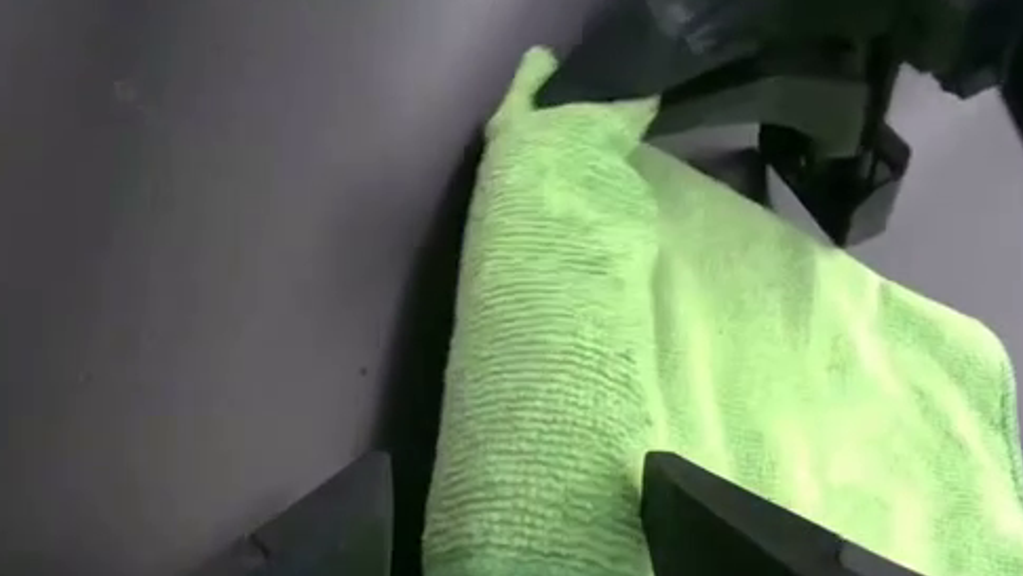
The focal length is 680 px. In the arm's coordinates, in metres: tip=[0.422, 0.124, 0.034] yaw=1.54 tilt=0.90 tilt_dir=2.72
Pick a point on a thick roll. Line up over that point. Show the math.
Thick roll: at (534, 399)
Spot straight below the gripper: (495, 485)
Gap right in the picture ~ 0.008 m
Gap up in the picture ~ 0.015 m
Picture right, in the arm's axes = (cos(yaw), sin(yaw)) = (cos(1.54), sin(1.54)) = (0.031, 1.000)
Picture up, in the arm's axes = (-sin(yaw), cos(yaw)) = (-1.000, 0.031)
Move = gap right * picture right + gap up * picture up = 0.008 * (0.031, 1.000) + 0.015 * (-1.000, 0.031) = (-0.015, 0.008) m
Target = tip + move = (0.422, 0.124) + (-0.015, 0.008) = (0.407, 0.132) m
Length of the move = sqrt((-0.015)**2 + 0.008**2) = 0.017 m
Lined up before the move (within 0.02 m)? 0.017 < 0.02, so yes
